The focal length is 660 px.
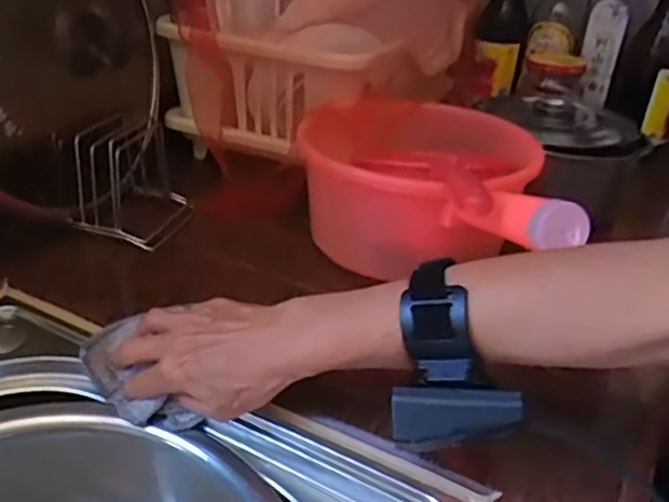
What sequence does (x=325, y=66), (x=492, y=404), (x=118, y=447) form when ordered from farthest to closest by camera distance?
(x=325, y=66) > (x=118, y=447) > (x=492, y=404)

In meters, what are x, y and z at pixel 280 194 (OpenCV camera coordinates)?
(-0.061, -0.062, 0.731)

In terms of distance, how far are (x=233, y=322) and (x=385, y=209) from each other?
0.592 ft

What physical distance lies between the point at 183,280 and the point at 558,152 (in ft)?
1.241

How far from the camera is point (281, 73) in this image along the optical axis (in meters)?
0.694

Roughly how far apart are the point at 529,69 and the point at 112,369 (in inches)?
24.98

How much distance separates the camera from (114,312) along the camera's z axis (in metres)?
0.552

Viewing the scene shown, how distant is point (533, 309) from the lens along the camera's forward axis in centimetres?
34.5

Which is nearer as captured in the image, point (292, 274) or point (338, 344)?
point (338, 344)

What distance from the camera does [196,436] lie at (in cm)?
45.3

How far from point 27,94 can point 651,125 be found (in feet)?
2.483

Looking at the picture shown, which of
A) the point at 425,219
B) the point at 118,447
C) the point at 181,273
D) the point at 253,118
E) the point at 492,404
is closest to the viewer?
the point at 492,404

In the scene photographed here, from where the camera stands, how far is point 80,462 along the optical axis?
1.478 feet

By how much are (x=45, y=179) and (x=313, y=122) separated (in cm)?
32.6

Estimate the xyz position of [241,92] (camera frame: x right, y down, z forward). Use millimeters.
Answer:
(-105, -177, 734)

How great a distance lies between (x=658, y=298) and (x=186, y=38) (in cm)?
56.3

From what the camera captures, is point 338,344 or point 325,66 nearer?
point 338,344

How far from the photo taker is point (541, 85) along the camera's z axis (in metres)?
0.867

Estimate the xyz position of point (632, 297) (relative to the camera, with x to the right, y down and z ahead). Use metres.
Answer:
(0.136, 0.021, 0.322)

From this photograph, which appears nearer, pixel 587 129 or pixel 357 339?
pixel 357 339

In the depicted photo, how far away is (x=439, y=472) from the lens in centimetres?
41.9

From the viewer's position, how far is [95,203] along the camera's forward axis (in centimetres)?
61.8

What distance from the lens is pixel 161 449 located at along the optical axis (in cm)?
45.7
